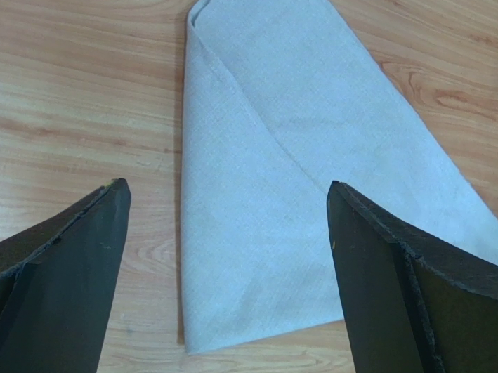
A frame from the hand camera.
Input: State whether the cloth @ (299,118) appears left or right of the gripper.
Output: right
Input: how much further does the gripper need to advance to be level with the cloth @ (299,118)
Output: 19.8 cm
